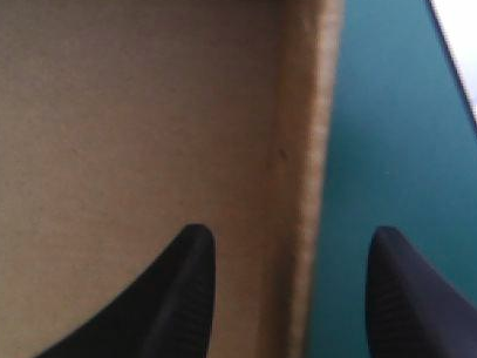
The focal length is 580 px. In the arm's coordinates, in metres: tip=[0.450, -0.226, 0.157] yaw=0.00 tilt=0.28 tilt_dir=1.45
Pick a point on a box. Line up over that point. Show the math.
Box: pixel (123, 56)
Spot straight below the gripper: (280, 186)
Offset right in the image ≈ -0.054 m
Offset up in the image ≈ 0.044 m
Image right, in the arm's axes = (cos(yaw), sin(yaw)) = (cos(0.00), sin(0.00)) = (1.000, 0.000)
Image up, in the arm's axes = (-sin(yaw), cos(yaw)) = (0.000, 1.000)
Move = offset right × image right + offset up × image up = -0.054 × (1.000, 0.000) + 0.044 × (0.000, 1.000) = (-0.054, 0.044) m
Goal = tip + move = (0.450, -0.226) + (-0.054, 0.044) = (0.396, -0.182) m
Distance to move = √((-0.054)² + 0.044²) = 0.070 m
Lined up to begin with (within 0.02 m)? 0.070 ≥ 0.02, so no
